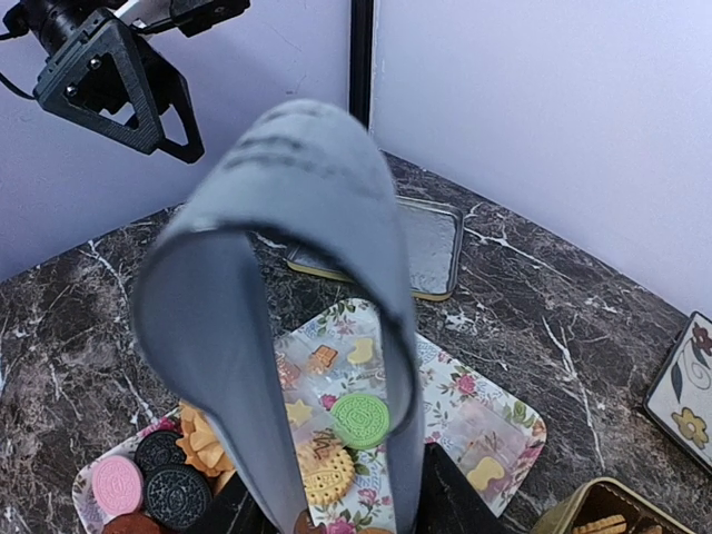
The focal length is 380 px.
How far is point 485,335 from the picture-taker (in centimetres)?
33.6

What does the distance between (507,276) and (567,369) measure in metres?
0.134

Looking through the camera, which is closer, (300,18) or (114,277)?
(114,277)

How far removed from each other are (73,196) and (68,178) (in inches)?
1.12

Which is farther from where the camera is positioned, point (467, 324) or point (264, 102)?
point (264, 102)

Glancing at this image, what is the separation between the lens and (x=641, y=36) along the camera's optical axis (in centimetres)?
29.5

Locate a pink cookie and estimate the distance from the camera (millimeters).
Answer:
(117, 484), 195 millimeters

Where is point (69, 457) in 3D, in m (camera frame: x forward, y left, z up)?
(0.218, 0.216, -0.148)

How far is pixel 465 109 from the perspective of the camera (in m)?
0.543

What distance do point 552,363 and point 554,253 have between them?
18.9cm

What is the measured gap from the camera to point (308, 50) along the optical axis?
58.2 cm

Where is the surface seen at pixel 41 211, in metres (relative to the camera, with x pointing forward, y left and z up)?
(0.414, 0.427, 0.079)

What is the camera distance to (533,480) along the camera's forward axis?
22.3cm

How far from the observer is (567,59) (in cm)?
38.4

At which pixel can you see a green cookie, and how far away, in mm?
(358, 422), 255 mm

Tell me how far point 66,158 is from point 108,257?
0.521 feet

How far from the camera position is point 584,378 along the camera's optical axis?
11.46 inches

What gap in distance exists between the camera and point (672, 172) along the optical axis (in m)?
0.334

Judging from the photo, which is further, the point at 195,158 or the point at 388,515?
the point at 195,158
